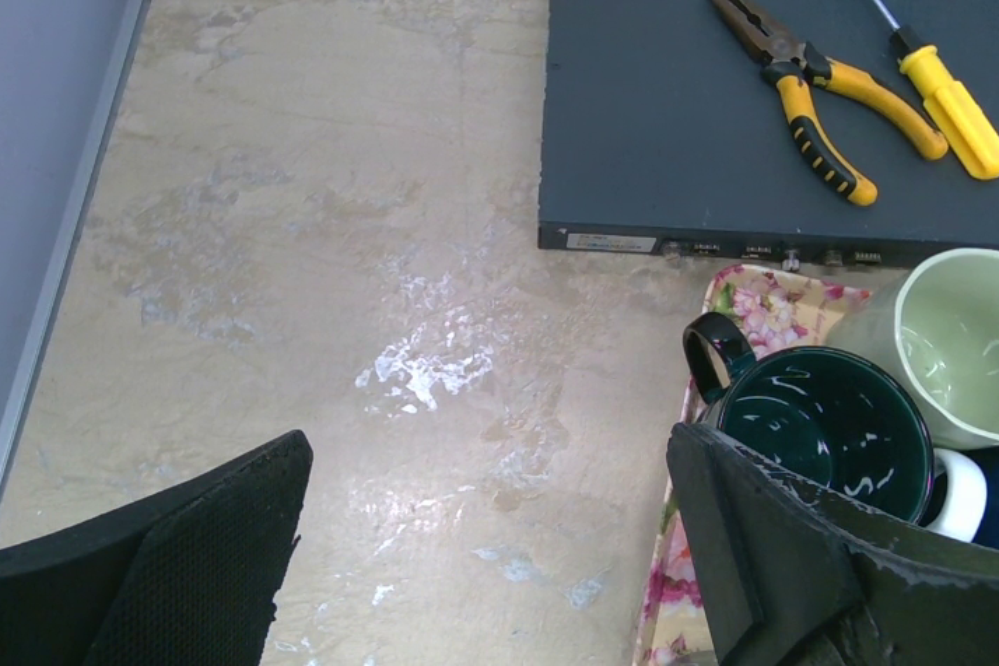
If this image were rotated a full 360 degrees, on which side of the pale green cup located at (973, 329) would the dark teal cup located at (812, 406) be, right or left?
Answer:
Left
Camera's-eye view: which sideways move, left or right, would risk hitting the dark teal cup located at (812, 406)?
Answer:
Right
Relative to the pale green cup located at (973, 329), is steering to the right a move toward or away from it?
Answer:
Toward
